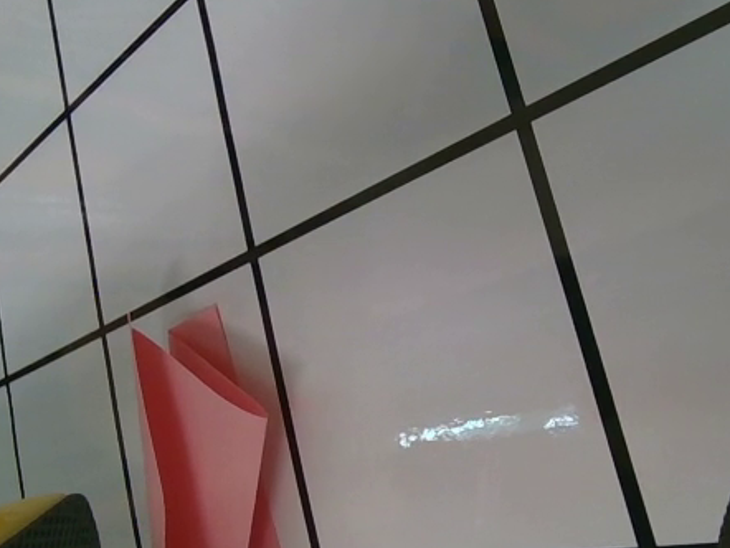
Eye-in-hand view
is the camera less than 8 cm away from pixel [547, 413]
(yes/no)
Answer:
no
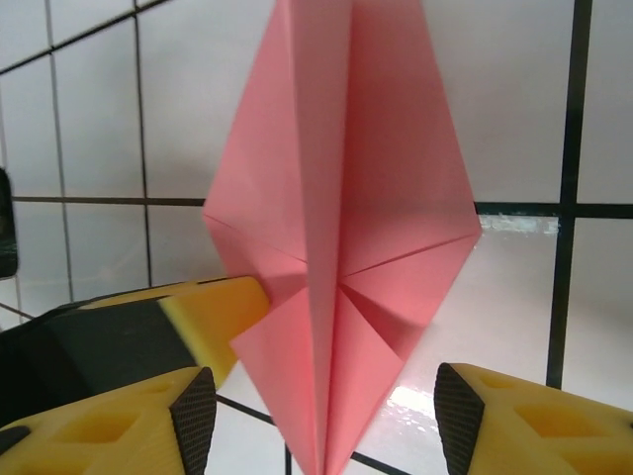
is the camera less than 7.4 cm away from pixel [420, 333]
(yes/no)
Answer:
no
